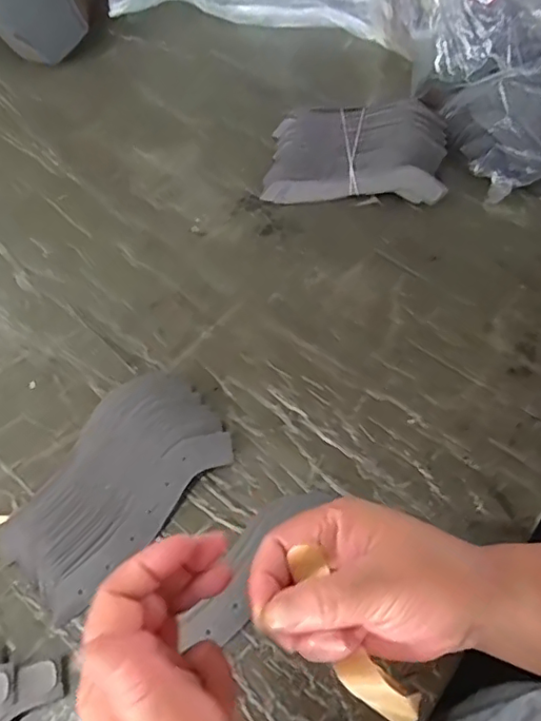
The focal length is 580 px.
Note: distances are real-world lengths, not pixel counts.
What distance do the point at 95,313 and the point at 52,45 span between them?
40.5 centimetres

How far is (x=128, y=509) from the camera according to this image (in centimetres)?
42.4

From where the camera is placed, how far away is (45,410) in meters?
0.488

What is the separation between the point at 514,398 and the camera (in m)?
0.475

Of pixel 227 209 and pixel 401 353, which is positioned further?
pixel 227 209

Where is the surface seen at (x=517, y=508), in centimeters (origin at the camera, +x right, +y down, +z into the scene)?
(18.3, 10.9, 42.7)

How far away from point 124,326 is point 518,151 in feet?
1.381

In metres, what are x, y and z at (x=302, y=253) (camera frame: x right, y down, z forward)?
(0.032, -0.105, 0.574)

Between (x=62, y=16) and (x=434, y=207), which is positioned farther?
(x=62, y=16)

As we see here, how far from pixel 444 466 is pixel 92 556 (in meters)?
0.266

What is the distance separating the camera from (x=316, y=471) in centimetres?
44.6

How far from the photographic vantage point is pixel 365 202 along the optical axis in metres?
0.595

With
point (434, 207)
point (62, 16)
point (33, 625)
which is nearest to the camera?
point (33, 625)

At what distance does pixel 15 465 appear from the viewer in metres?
0.461

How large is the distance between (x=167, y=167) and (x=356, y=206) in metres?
0.213

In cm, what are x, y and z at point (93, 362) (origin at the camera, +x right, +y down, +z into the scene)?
(-15.2, 0.1, 50.9)

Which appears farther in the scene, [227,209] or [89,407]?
[227,209]

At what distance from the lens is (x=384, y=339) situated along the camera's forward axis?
1.665 feet

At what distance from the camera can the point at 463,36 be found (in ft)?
1.934

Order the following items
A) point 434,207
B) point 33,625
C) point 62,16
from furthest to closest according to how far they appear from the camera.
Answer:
1. point 62,16
2. point 434,207
3. point 33,625

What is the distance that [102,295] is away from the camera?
0.548 m

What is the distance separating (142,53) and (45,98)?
0.142 meters

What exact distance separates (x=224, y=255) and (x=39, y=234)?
0.618 ft
